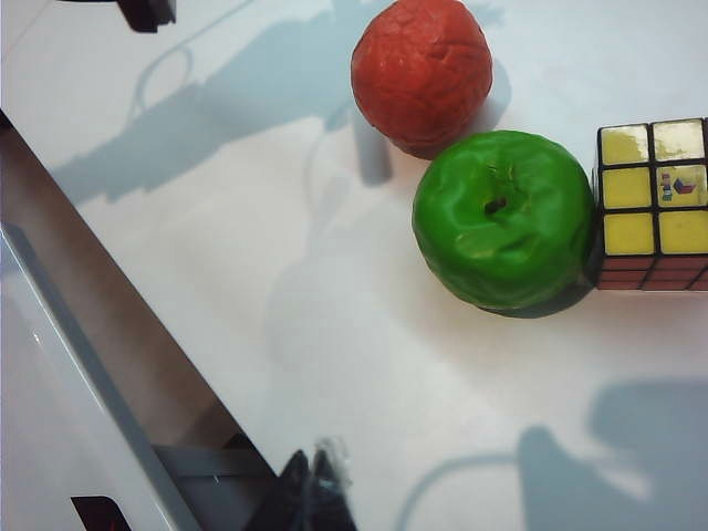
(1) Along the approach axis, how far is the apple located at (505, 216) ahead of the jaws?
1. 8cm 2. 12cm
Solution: 2. 12cm
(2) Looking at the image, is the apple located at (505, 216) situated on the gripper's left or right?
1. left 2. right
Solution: 2. right
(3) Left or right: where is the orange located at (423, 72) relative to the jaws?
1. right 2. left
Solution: 1. right
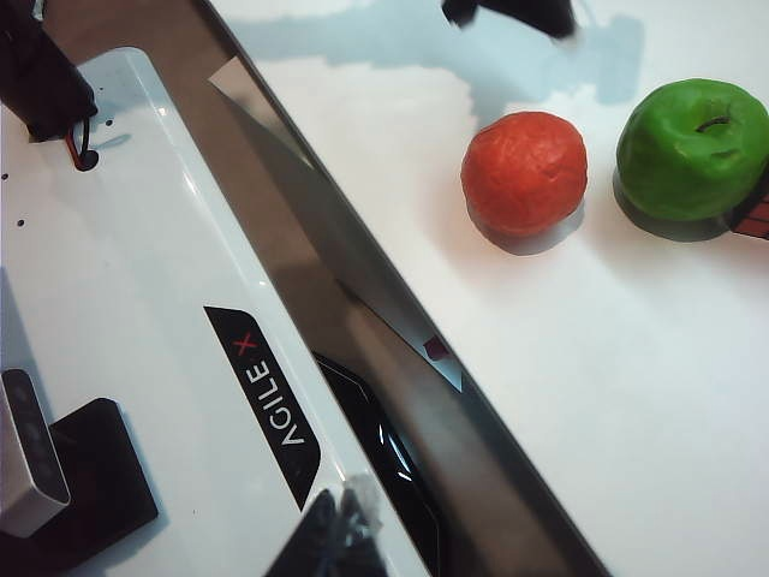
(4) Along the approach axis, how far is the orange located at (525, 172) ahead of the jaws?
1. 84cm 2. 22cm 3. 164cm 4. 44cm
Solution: 2. 22cm
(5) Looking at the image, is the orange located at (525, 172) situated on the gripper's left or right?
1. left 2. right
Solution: 2. right
